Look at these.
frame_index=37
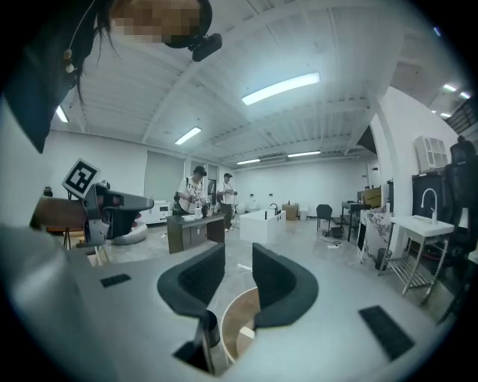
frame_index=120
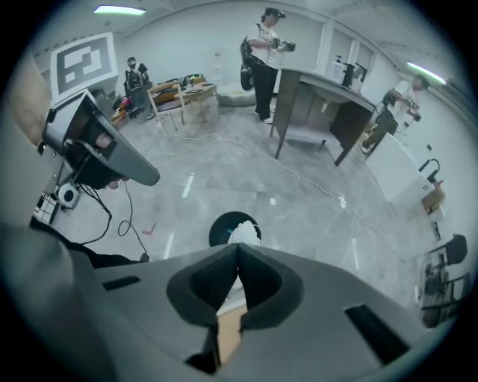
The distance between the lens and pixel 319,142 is 1.2 meters.
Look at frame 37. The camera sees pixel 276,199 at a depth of 5.0 meters.
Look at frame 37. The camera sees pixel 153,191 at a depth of 3.3 meters.
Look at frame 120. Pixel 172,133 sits 1.4 meters from the camera.
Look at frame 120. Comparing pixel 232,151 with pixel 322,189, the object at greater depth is pixel 232,151.
